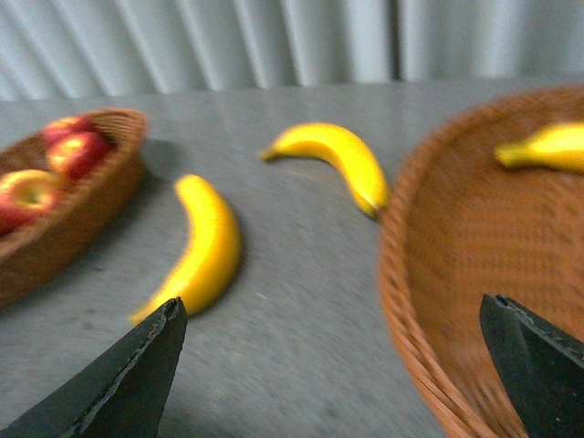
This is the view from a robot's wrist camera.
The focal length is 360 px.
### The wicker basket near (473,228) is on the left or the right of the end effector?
Hmm, right.

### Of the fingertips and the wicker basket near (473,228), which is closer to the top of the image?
The wicker basket near (473,228) is closer to the top edge than the fingertips.

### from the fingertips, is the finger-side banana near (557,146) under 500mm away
yes

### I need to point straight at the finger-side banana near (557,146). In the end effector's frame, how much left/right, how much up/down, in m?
Move the gripper 0.204m right and 0.022m down.

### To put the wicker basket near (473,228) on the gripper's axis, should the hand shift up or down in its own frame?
You'd move down.

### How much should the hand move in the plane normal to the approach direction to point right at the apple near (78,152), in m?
Shift 0.255m left and 0.067m down.

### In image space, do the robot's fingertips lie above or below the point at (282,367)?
In the photo, the robot's fingertips are above the point at (282,367).

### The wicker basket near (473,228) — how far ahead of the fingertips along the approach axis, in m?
Around 0.168m to go.

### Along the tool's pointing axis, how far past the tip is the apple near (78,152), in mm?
321mm from the fingertips.

